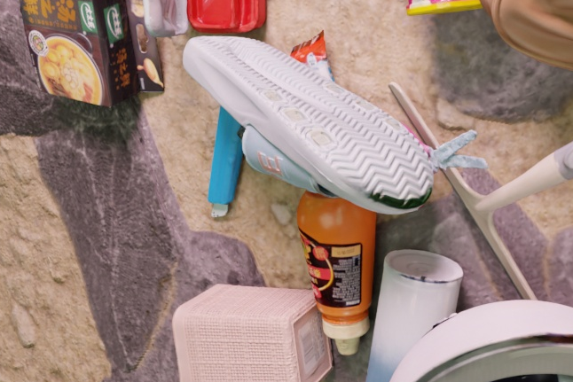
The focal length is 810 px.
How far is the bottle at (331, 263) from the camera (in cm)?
69.0
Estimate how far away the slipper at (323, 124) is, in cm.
64.2
